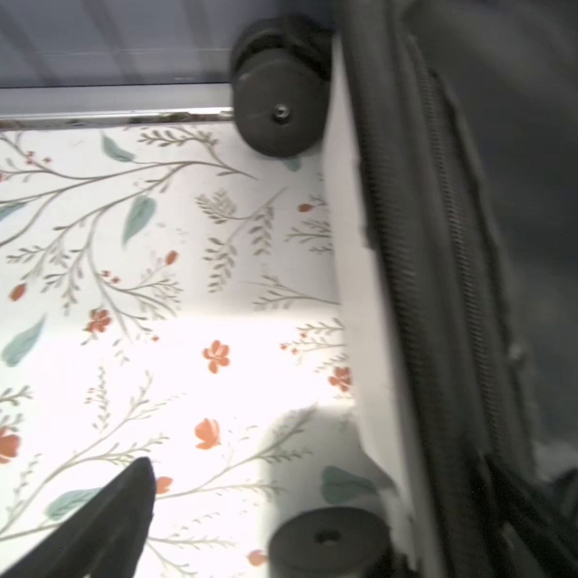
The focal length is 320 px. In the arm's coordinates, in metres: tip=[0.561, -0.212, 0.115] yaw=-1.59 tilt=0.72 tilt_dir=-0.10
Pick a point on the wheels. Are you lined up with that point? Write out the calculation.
Wheels: at (281, 100)
Spot straight below the gripper: (299, 428)
Gap right in the picture ≈ -0.013 m
Gap up in the picture ≈ 0.166 m
Picture right, in the arm's axes = (cos(yaw), sin(yaw)) = (cos(-1.59), sin(-1.59)) = (-0.019, -1.000)
Picture up, in the arm's axes = (-sin(yaw), cos(yaw)) = (1.000, -0.019)
Move = gap right × picture right + gap up × picture up = -0.013 × (-0.019, -1.000) + 0.166 × (1.000, -0.019) = (0.166, 0.010) m
Target = tip + move = (0.561, -0.212) + (0.166, 0.010) = (0.727, -0.202) m
Distance to move = √(0.166² + 0.010²) = 0.166 m
Lined up (within 0.02 m)? 0.166 ≥ 0.02, so no
